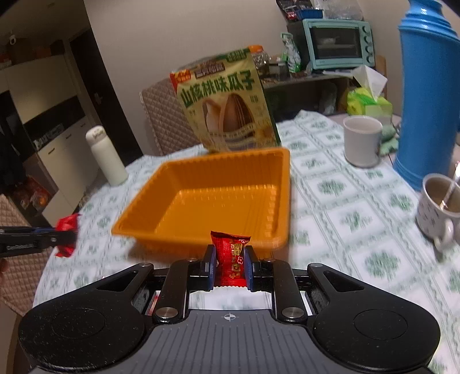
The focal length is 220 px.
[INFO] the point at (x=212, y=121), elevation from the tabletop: 10.6 cm.
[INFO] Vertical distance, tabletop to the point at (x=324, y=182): 0.0 cm.
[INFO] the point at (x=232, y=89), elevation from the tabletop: 17.3 cm.
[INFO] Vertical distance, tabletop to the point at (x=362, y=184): 0.0 cm.
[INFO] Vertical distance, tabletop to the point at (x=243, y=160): 5.3 cm.
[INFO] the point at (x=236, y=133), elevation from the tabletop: 6.7 cm.
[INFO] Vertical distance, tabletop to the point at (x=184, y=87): 20.2 cm.
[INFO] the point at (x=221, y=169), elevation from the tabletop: 3.9 cm.
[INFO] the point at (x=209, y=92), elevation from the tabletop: 17.5 cm.
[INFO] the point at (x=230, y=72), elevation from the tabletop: 20.7 cm.
